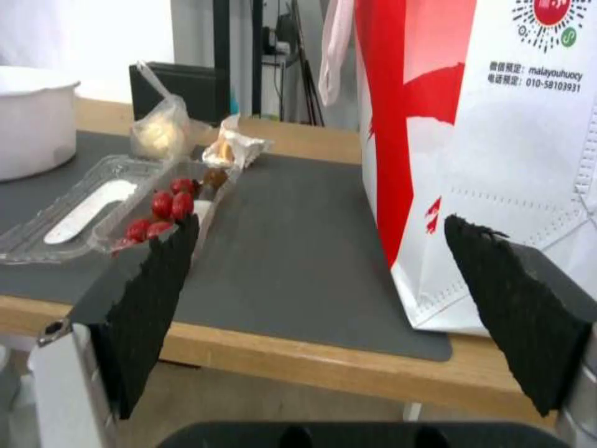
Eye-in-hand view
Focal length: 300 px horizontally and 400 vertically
> Of the point at 585,60 and the point at 219,224, which lies nearer to the camera? Return JSON.
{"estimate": "point at 585,60"}
> How far is the point at 214,267 beyond the point at 506,104 as seen from the camera? (in cm) No need to be exact. Return JSON.
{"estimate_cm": 11}
> depth of the point at 71,284
(in cm) No need to be exact. Return JSON.
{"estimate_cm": 27}
> Is the point at 291,157 more remote from the camera than the point at 71,180? Return JSON.
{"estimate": true}
